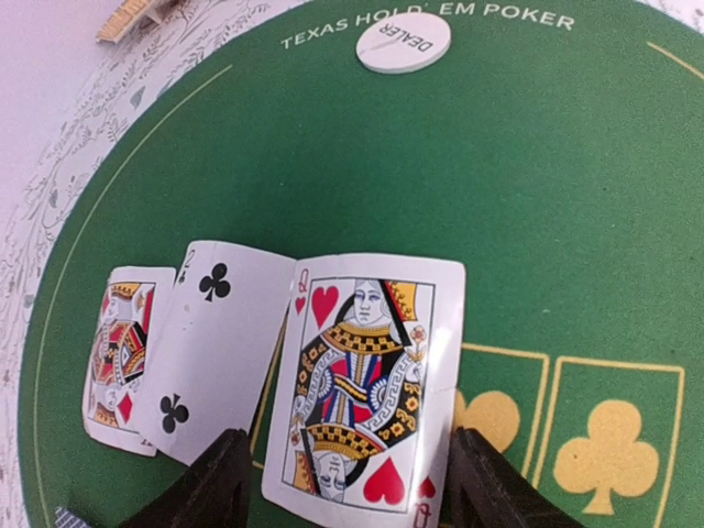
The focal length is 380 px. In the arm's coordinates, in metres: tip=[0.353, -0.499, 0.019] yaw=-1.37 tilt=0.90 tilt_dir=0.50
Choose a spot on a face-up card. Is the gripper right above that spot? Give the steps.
Face-up card: pixel (363, 417)
Going straight down, the gripper lands at: (355, 447)
Offset right in the image ≈ 0.002 m
Offset up in the image ≈ 0.010 m
Image right, in the arm's axes = (cos(yaw), sin(yaw)) = (cos(-1.37), sin(-1.37)) = (0.199, -0.980)
Image up, in the arm's axes = (-sin(yaw), cos(yaw)) = (0.980, 0.199)
Move = offset right × image right + offset up × image up = 0.002 × (0.199, -0.980) + 0.010 × (0.980, 0.199) = (0.010, 0.000) m
Goal = tip + move = (0.353, -0.499) + (0.010, 0.000) = (0.363, -0.499) m
Distance to move = √(0.010² + 0.000²) = 0.010 m
Lined up (within 0.02 m)? 0.010 < 0.02, so yes
